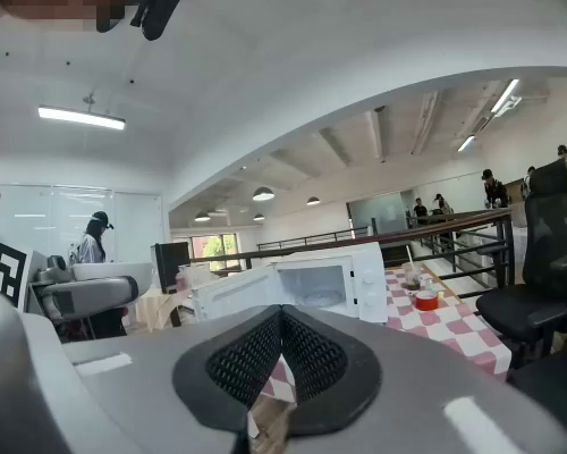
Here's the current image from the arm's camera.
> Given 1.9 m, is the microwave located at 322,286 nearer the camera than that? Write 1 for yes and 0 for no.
1
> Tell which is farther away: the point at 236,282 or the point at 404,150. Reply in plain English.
The point at 404,150 is deeper.
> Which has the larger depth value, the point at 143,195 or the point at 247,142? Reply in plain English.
The point at 143,195.
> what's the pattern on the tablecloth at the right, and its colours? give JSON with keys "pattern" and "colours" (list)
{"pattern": "checkered", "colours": ["pink", "white"]}
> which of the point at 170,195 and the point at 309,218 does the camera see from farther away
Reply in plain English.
That would be the point at 309,218.
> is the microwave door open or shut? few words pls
wide open
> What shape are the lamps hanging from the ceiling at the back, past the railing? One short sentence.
They're rounded domes.
